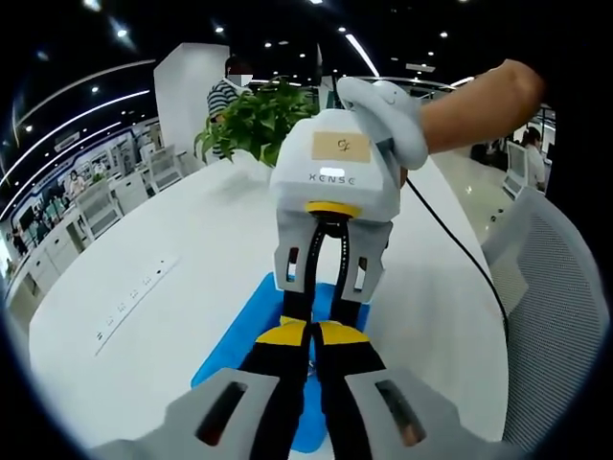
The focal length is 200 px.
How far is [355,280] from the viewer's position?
0.142 meters

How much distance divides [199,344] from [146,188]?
2.624m

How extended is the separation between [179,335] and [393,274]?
0.323 m

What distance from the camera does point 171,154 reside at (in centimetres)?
209.6

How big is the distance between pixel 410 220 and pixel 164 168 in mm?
2746

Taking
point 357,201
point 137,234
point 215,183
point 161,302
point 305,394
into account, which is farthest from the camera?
point 215,183

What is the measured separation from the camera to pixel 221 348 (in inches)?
6.16

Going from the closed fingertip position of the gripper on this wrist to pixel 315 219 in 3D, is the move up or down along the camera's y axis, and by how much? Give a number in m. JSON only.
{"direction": "up", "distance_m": 0.067}

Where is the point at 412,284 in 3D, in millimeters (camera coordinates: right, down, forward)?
(147, 77, 260)

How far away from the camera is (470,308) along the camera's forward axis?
0.202m

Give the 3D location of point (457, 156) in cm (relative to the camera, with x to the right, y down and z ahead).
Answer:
(369.3, -187.3, 387.4)

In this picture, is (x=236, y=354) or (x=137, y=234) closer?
(x=236, y=354)

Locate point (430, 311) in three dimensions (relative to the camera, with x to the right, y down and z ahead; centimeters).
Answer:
(15.6, 10.6, 21.6)

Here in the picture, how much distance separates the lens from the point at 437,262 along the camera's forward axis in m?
0.287

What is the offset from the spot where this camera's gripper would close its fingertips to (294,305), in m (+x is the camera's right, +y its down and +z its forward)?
(-0.016, -0.001, 0.033)

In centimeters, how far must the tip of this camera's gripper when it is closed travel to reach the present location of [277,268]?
5.6

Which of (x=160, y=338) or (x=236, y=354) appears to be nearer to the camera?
(x=236, y=354)

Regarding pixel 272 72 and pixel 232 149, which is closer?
pixel 232 149

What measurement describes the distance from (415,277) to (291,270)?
21.0cm

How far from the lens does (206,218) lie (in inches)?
18.89

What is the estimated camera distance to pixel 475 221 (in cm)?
172.7

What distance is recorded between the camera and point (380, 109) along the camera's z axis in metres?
0.077

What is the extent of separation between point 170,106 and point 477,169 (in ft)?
19.743

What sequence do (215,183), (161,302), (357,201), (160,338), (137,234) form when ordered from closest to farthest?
(357,201), (160,338), (161,302), (137,234), (215,183)

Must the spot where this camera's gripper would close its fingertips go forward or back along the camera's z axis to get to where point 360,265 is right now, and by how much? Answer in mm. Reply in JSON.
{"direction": "forward", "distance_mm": 28}

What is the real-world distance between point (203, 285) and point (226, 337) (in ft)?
0.520

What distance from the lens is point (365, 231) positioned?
5.54 inches
